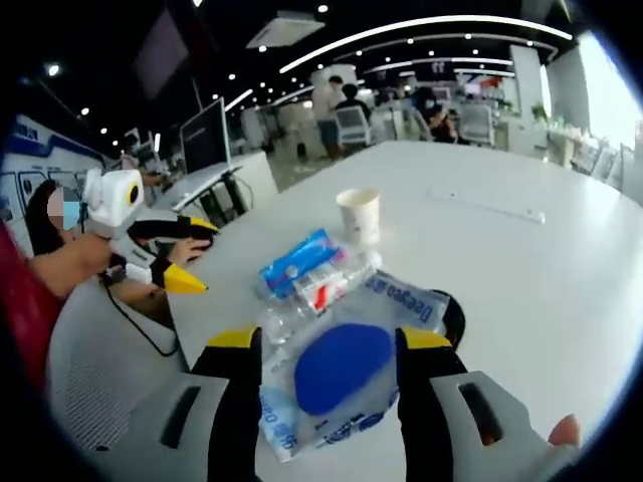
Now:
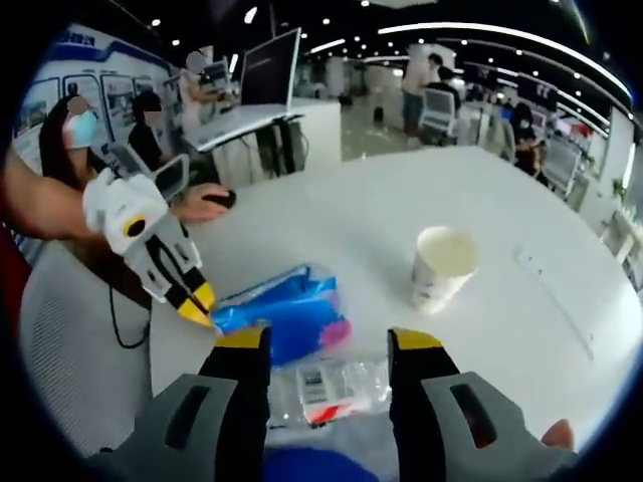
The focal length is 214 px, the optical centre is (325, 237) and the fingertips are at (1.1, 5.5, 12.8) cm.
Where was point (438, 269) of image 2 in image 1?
[353, 205]
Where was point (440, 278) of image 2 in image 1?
[357, 210]
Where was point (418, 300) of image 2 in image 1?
[355, 236]
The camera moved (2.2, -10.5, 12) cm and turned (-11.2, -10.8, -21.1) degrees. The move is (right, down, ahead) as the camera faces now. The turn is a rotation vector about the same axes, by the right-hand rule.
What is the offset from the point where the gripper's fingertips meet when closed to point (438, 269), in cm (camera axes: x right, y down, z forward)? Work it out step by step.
In image 1: (353, 205)
Lens distortion: noticeable, but triangulation still works here
Without the rotation = (353, 205) rotated by (11.2, 10.8, 21.1) degrees = (416, 180)
Shift in y = 180 − 269 = -89 px
Pixels from centre = 180 − 237 = -57 px
Depth = (focal length × move down − pixels from centre × move ahead) / shift = (214 × (-10.5) − (-57) × 12) / (-89) = (-2247 − (-684)) / (-89) = -1563 / (-89) = 17.6 cm
Right of the camera ≈ 10.4 cm
Down from the camera ≈ 3.0 cm
From the fingertips = (right, down, depth) − fingertips = (10.4, 3.0, 17.6) − (1.1, 5.5, 12.8) = (9.3, -2.5, 4.8) cm
Between the fingers? no
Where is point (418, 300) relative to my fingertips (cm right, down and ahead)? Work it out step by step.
In image 1: (355, 236)
Lens distortion: too large to triangulate
Depth by eye ≈ 21.4 cm
Right of the camera ≈ 10.3 cm
Down from the camera ≈ 7.1 cm
From the fingertips = (right, down, depth) − fingertips = (10.3, 7.1, 21.4) − (1.1, 5.5, 12.8) = (9.2, 1.6, 8.6) cm
Between the fingers? no
